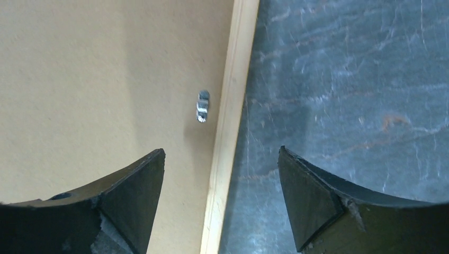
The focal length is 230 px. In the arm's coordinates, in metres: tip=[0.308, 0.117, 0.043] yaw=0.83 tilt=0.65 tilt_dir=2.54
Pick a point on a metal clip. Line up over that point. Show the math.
Metal clip: pixel (203, 96)
Spot straight below the gripper: (225, 140)
Gap right in the picture ≈ -0.016 m
Gap up in the picture ≈ 0.034 m
Picture right, in the arm's axes = (cos(yaw), sin(yaw)) = (cos(0.83), sin(0.83)) = (0.675, 0.738)
Picture up, in the arm's axes = (-sin(yaw), cos(yaw)) = (-0.738, 0.675)
Move = gap right * picture right + gap up * picture up = -0.016 * (0.675, 0.738) + 0.034 * (-0.738, 0.675) = (-0.036, 0.011) m
New position = tip + move = (0.308, 0.117) + (-0.036, 0.011) = (0.272, 0.128) m
Length of the move = sqrt((-0.036)^2 + 0.011^2) = 0.038 m
Lined up already (within 0.02 m)? 0.038 >= 0.02, so no
